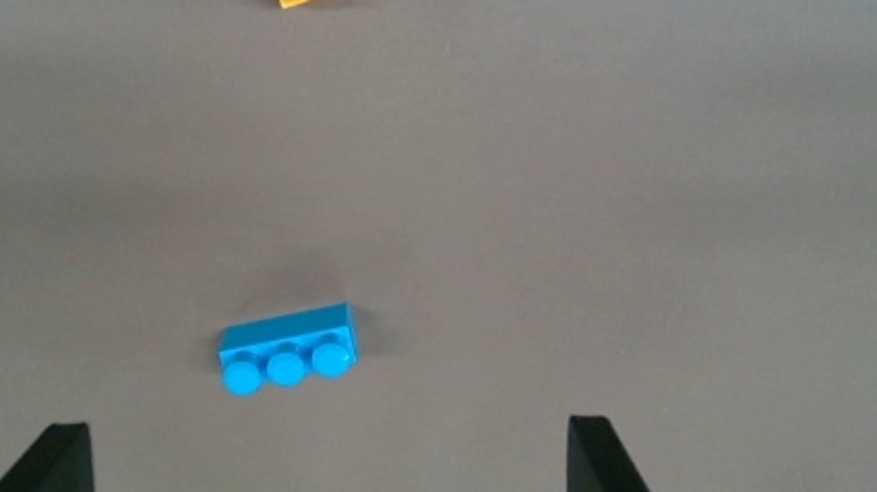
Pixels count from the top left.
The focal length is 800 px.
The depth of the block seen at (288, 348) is 56.2 centimetres.
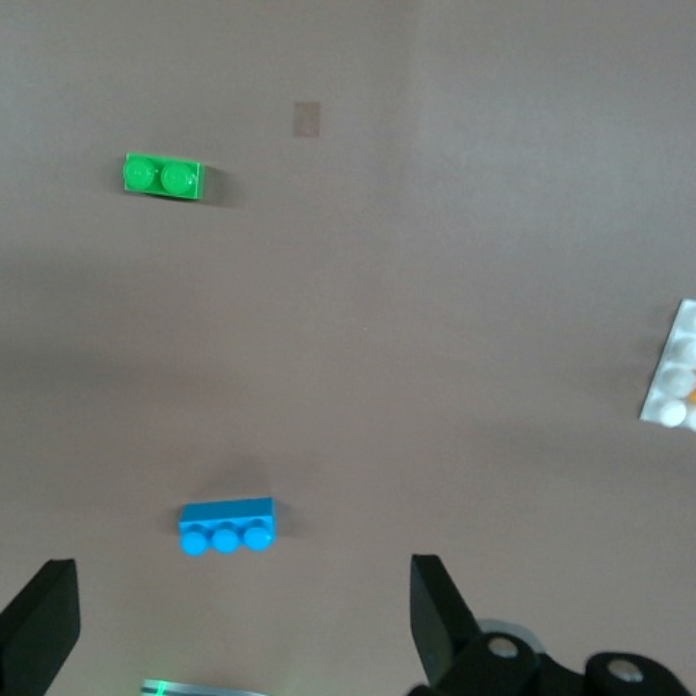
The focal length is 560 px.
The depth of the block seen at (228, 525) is 56.1 centimetres.
